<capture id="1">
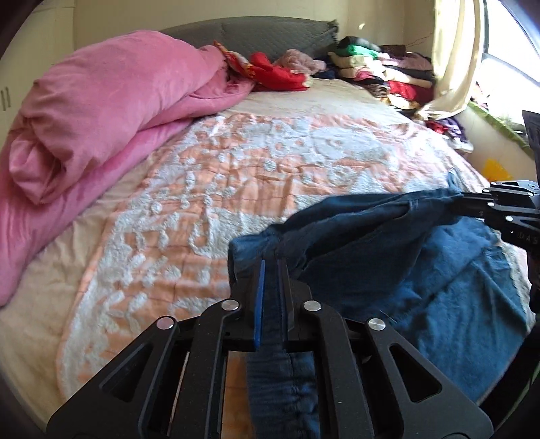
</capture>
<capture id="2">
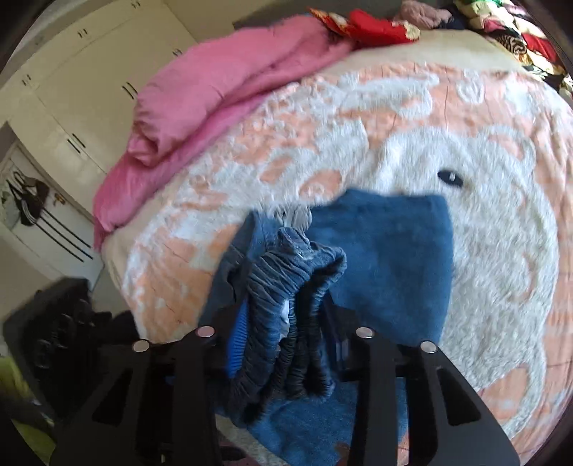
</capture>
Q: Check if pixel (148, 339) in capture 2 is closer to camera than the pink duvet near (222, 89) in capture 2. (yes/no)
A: yes
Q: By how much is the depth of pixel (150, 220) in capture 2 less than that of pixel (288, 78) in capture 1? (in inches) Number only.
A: 12.7
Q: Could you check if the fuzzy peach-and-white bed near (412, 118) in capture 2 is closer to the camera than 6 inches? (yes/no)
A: no
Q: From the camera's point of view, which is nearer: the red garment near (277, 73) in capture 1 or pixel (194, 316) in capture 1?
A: pixel (194, 316) in capture 1
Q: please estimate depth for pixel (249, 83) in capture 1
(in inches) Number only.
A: 31.7
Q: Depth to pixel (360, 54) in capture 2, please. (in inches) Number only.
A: 23.6
